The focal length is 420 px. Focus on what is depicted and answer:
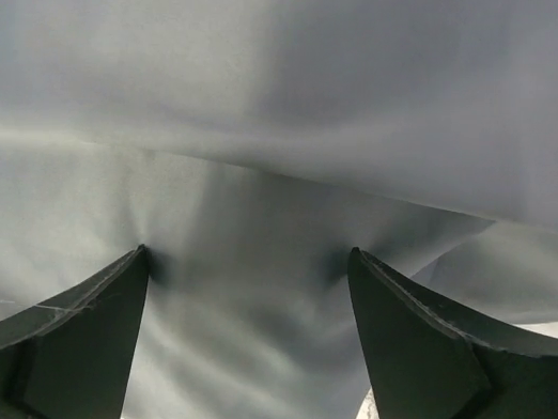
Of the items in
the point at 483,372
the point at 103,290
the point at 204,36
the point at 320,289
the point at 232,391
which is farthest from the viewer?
the point at 232,391

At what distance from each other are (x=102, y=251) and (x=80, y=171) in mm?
31

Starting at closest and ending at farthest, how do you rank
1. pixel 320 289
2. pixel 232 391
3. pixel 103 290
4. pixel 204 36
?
pixel 103 290, pixel 204 36, pixel 320 289, pixel 232 391

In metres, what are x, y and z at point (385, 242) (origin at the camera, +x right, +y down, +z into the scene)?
(0.037, 0.011, 0.149)

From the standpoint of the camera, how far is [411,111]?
0.435 ft

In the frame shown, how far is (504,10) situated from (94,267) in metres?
0.163

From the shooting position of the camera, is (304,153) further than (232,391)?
No

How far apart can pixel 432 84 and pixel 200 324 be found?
0.381 ft

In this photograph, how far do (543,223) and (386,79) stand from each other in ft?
0.234

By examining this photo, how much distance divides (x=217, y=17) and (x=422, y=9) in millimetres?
62

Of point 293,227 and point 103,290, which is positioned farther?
point 293,227

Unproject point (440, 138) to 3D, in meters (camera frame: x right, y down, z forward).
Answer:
(0.051, -0.022, 0.135)

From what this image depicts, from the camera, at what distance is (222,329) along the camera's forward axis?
0.518 ft

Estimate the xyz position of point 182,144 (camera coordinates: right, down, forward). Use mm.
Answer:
(-32, -21, 135)

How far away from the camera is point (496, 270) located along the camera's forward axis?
0.167 metres

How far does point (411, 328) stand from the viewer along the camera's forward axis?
0.095m

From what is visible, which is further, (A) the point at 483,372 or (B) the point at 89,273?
(B) the point at 89,273

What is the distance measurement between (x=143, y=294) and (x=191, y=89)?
7.0 centimetres

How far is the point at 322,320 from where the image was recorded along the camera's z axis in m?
0.155

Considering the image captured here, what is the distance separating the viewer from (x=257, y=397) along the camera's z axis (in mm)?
172

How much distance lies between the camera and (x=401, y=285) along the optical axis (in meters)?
0.109

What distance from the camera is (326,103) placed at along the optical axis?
0.131 metres

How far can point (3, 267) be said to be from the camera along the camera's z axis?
0.529 feet
